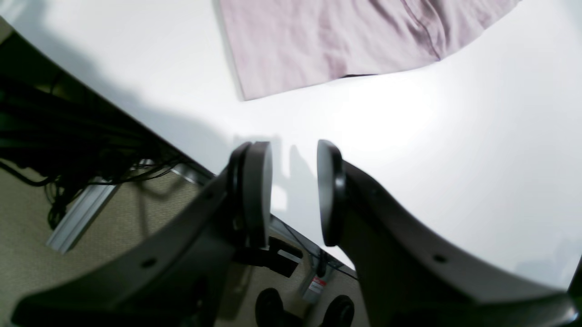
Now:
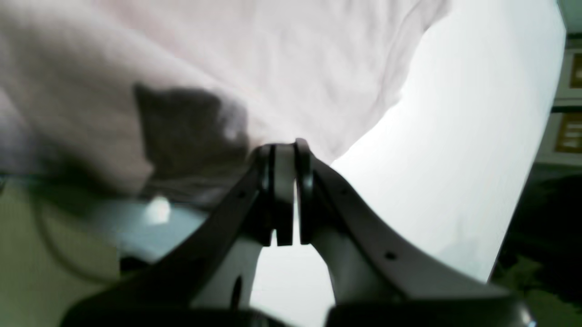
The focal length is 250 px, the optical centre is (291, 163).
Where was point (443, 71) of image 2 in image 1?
[509, 58]
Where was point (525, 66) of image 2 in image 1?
out of view
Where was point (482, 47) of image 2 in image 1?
[554, 31]
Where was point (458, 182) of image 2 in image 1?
[541, 174]
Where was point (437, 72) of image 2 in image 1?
[501, 60]
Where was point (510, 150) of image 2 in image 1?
out of view
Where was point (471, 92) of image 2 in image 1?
[547, 78]
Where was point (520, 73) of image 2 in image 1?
out of view
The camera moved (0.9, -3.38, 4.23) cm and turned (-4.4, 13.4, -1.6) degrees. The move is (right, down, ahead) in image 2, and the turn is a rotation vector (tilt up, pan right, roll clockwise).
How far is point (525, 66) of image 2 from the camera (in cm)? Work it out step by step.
In image 1: out of view, so can't triangulate
Estimated depth ≈ 42.8 cm
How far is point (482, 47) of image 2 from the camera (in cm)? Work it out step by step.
In image 1: (554, 31)
Lens distortion: too large to triangulate
Estimated depth ≈ 33.8 cm
